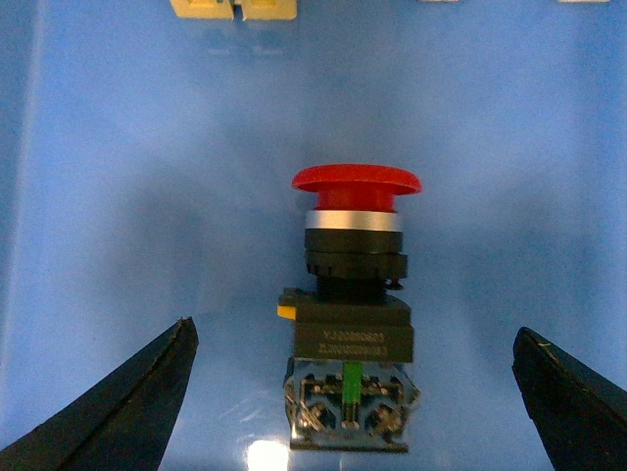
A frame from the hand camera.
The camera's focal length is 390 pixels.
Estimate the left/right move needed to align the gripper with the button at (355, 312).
Right: 2 mm

